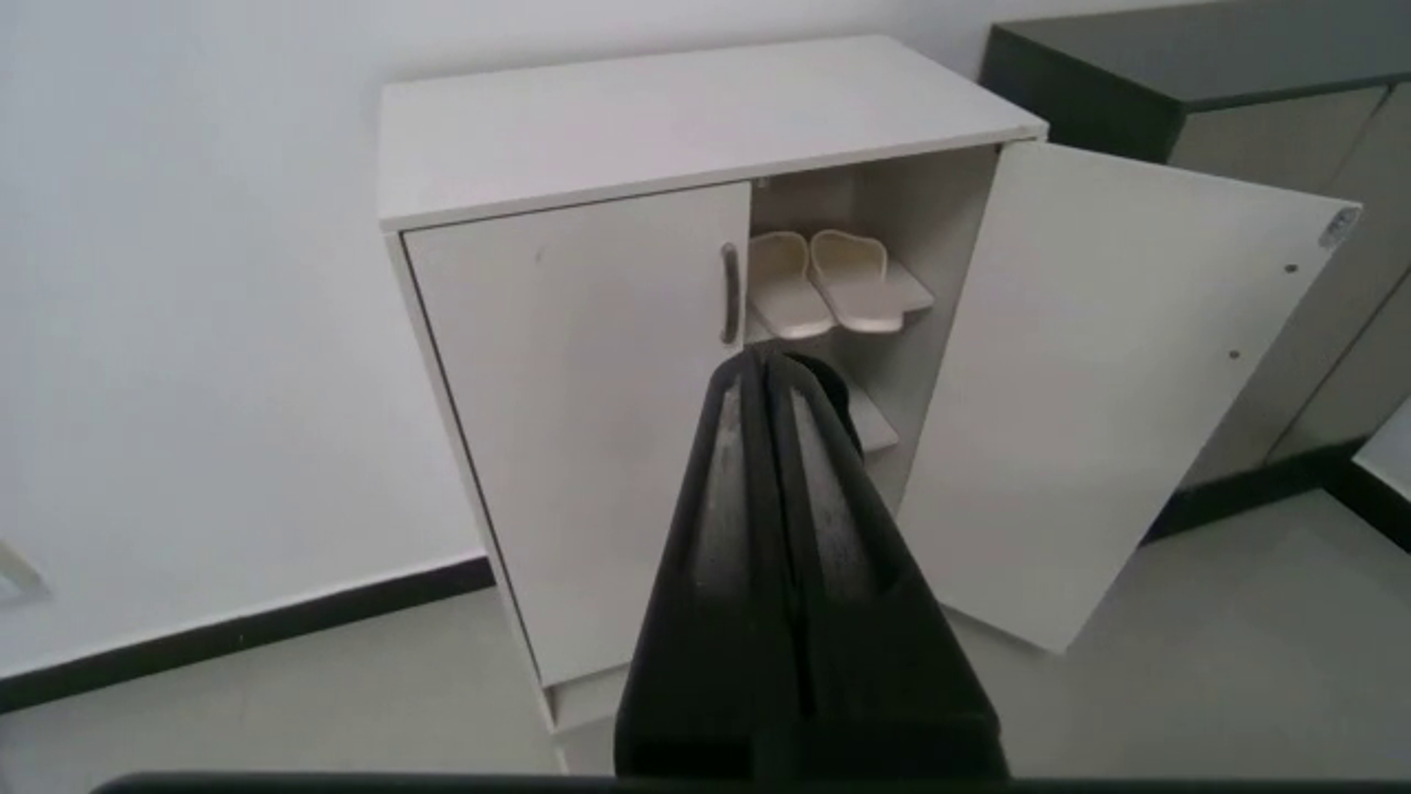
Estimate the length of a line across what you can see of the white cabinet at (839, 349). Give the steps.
True size ≈ 67.9 cm
Edge pixels: (447, 412), (1318, 273)
Apparent size = sqrt((1318 - 447)^2 + (412 - 273)^2) = 882 px
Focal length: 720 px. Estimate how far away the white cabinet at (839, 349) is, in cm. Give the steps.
Distance = focal length * true size / apparent size = 720 * 67.9 / 882 = 55.4 cm
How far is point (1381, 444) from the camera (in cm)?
132.5
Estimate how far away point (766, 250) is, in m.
0.768
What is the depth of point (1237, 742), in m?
1.005
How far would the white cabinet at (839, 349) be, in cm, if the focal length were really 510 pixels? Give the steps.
Distance = focal length * true size / apparent size = 510 * 67.9 / 882 = 39.3 cm
